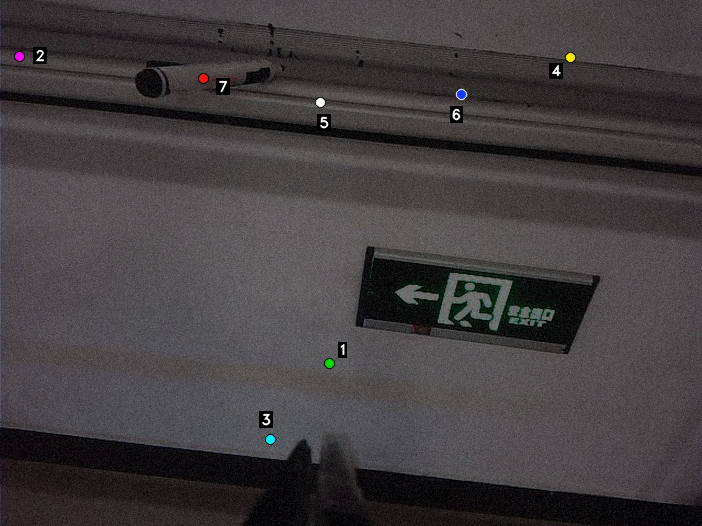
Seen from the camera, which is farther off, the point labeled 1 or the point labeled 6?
The point labeled 1.
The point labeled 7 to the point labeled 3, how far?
0.87 meters.
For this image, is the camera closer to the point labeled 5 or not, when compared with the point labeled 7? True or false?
False.
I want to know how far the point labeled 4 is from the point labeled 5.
0.18 meters.
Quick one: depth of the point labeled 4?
0.35 meters.
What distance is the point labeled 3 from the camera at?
1.02 meters.
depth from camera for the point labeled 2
0.37 meters.
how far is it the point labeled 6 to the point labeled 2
0.33 meters.
